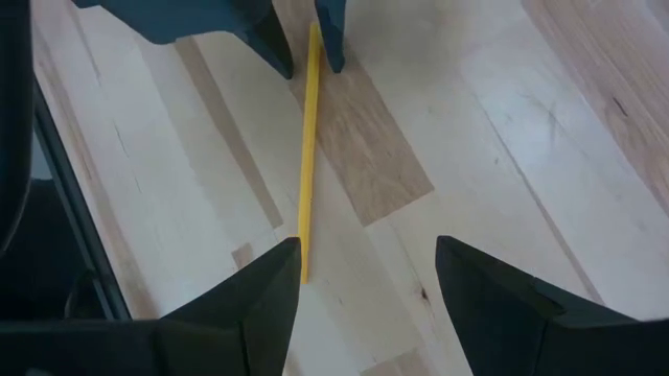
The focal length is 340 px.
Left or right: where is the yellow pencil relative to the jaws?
left
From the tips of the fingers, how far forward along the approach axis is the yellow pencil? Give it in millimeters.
100
